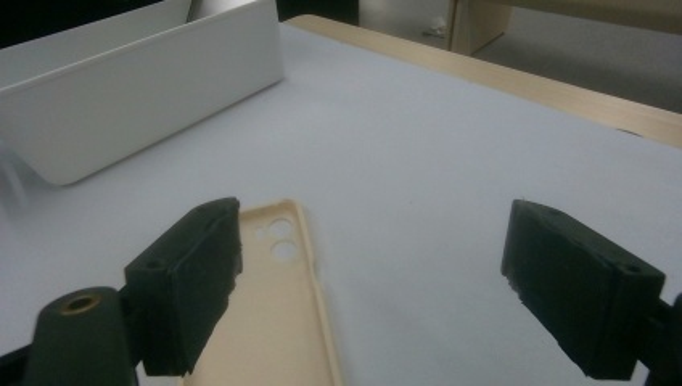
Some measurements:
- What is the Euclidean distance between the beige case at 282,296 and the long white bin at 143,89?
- 23 cm.
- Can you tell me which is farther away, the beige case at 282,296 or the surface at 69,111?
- The surface at 69,111.
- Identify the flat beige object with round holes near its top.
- It is a phone case.
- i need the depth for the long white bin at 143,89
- 31 cm.
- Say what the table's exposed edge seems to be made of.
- Light-coloured wood
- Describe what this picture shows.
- A beige phone case lies on a pale tabletop with a white bin behind it, seen between two dark gripper fingers.
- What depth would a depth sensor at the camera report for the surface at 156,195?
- 30 cm.
